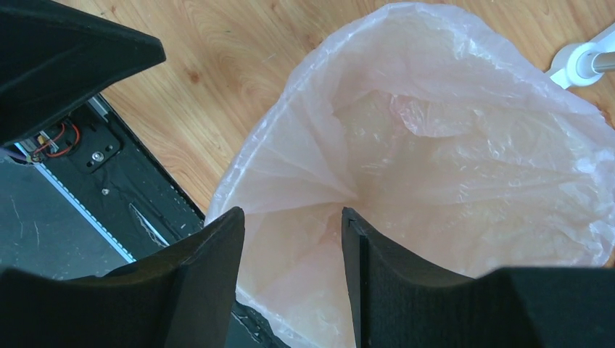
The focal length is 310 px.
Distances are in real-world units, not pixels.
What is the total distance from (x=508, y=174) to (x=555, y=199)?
0.110 feet

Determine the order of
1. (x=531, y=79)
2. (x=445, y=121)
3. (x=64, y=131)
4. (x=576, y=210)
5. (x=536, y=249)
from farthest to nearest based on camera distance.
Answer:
(x=64, y=131) → (x=445, y=121) → (x=536, y=249) → (x=576, y=210) → (x=531, y=79)

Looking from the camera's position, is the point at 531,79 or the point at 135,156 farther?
the point at 135,156

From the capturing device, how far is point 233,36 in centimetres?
41.5

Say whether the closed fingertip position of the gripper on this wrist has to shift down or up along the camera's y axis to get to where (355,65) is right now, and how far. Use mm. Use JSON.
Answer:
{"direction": "up", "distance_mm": 89}

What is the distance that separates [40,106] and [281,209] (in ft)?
0.507

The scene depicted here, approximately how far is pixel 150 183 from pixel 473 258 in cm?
41.0

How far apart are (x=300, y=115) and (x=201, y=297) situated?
0.402ft

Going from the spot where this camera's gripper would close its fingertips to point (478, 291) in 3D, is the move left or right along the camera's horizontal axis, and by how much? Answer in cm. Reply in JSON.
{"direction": "right", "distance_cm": 2.7}

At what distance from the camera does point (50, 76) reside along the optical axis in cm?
12.4

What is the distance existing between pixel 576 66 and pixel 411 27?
0.392 m

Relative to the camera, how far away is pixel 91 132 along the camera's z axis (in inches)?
16.54

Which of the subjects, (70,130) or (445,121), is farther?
(70,130)

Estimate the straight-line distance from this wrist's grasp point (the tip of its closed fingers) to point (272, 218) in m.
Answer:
0.092

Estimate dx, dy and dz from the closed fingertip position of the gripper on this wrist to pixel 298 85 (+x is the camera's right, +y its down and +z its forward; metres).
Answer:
(0.003, -0.067, 0.022)

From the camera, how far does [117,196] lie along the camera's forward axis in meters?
0.444

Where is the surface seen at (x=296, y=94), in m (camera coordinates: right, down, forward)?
(-0.005, -0.043, 0.173)

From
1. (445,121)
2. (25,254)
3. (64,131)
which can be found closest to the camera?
(445,121)

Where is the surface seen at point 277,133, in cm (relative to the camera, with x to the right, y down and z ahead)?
(-1.6, -2.3, 18.1)

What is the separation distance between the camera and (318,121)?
203mm

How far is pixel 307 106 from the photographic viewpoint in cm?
18.4

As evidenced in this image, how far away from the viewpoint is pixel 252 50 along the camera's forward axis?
41.9 cm

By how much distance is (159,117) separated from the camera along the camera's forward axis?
42.9 centimetres

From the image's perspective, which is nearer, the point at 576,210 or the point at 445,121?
the point at 576,210

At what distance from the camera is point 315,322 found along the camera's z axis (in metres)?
0.206

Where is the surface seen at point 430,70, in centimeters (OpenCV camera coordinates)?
(8.1, -6.5, 19.9)

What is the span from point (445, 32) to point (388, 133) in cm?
18.6
